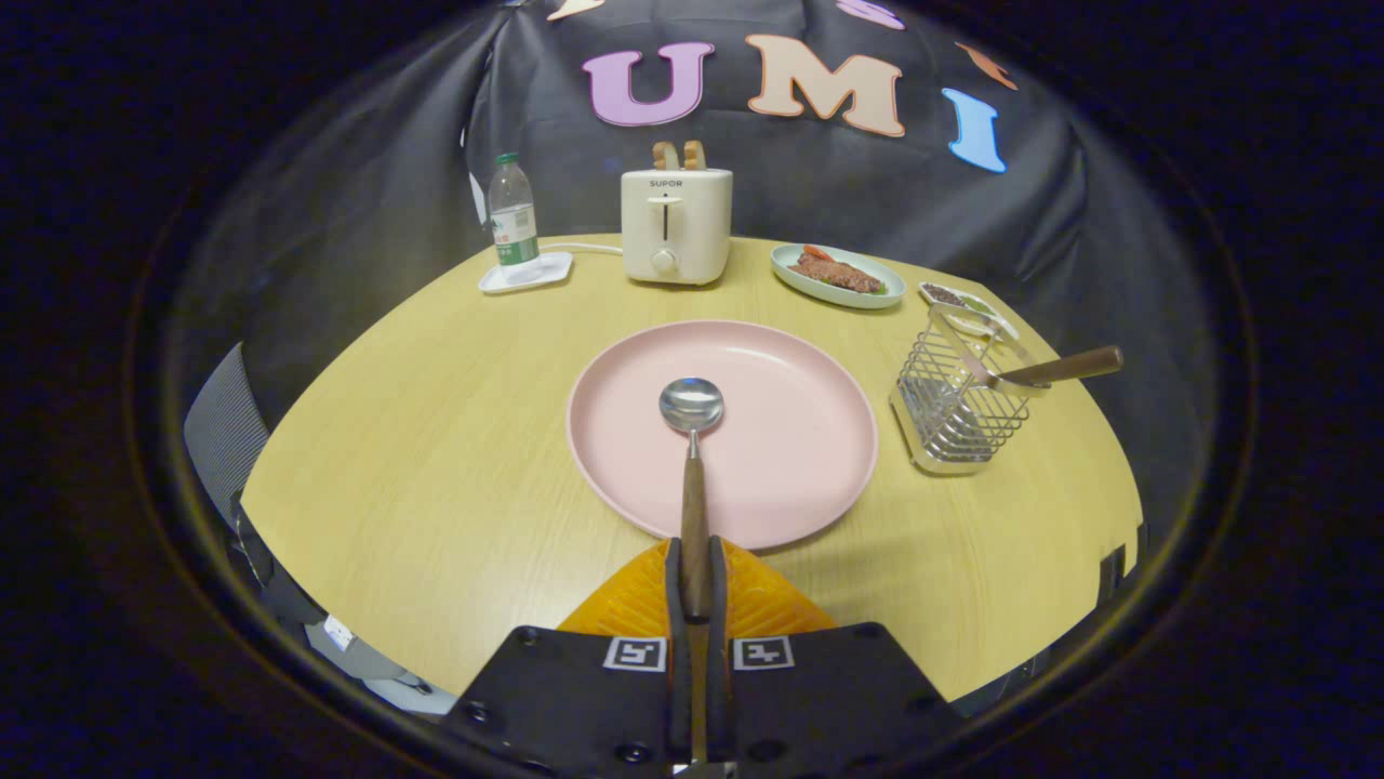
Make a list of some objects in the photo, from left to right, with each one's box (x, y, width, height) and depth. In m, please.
small white dish: [478, 252, 95, 42], 0.474 m
plastic bottle: [488, 153, 53, 130], 0.363 m
pink plate: [567, 320, 311, 230], 0.234 m
white toaster: [621, 169, 112, 116], 0.350 m
small white dish: [771, 243, 135, 66], 0.491 m
cooked meat: [789, 246, 92, 47], 0.436 m

